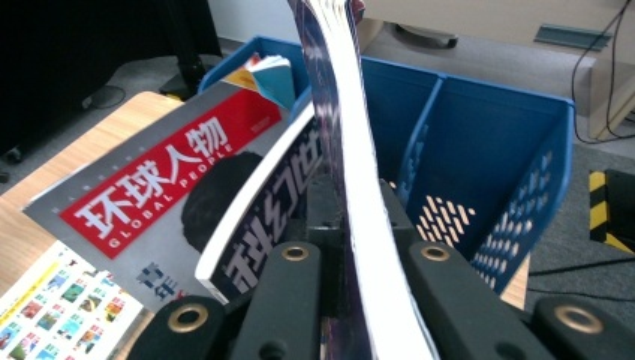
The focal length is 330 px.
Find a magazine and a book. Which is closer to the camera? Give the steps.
Magazine: at (363, 206), depth ≈ 7.0 cm
Book: at (122, 210), depth ≈ 23.7 cm
Compare the depths: 7.0 < 23.7
Closer: magazine
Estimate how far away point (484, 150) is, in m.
0.26
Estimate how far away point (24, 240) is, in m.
0.50
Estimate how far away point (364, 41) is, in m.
1.83
